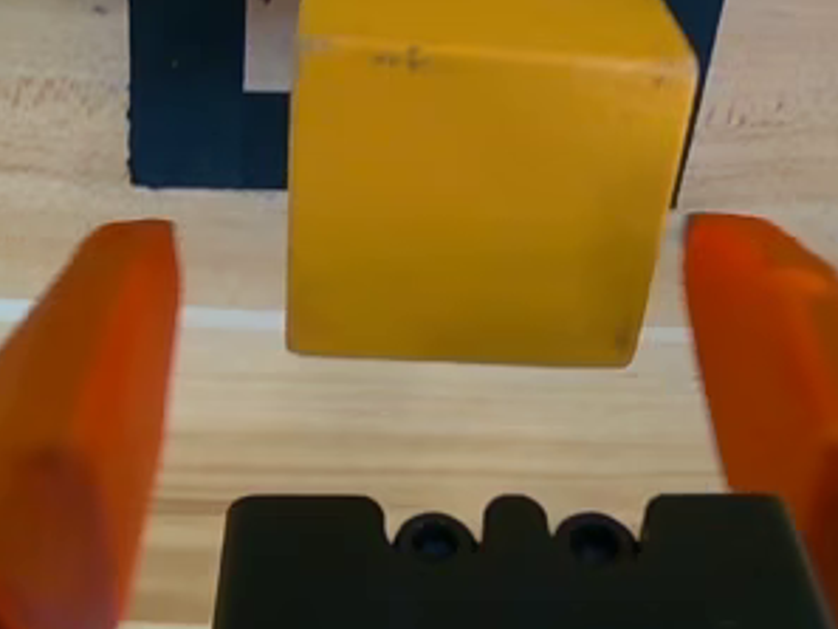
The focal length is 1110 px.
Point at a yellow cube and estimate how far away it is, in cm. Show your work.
Position in the image: (492, 83)
Edge pixels: (292, 136), (678, 161)
Span in the image = sqrt((678 - 292)^2 + (161 - 136)^2) = 387 px
Actual span ≈ 4.0 cm
Distance = focal length * actual span / span in the image = 1110 * 4.0 / 387 = 11.5 cm
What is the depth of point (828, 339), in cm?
11.7
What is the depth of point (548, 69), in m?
0.109
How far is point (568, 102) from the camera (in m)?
0.111
